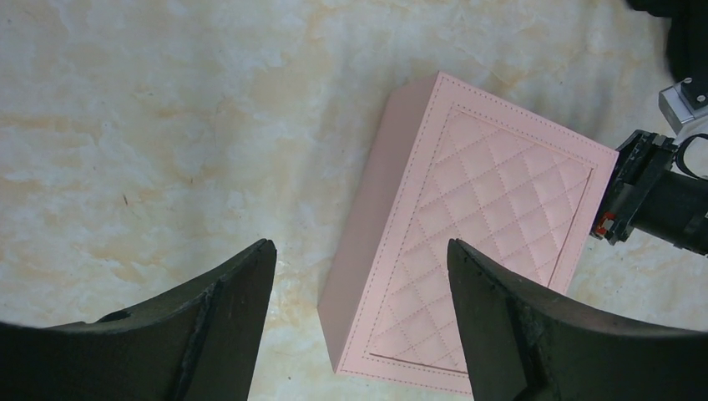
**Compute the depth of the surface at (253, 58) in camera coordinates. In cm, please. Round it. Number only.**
31

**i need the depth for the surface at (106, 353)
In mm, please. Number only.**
52

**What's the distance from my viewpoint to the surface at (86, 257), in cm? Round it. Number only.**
31

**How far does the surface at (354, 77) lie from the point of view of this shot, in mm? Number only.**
335

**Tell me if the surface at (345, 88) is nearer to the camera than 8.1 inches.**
no

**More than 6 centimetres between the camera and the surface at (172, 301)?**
yes

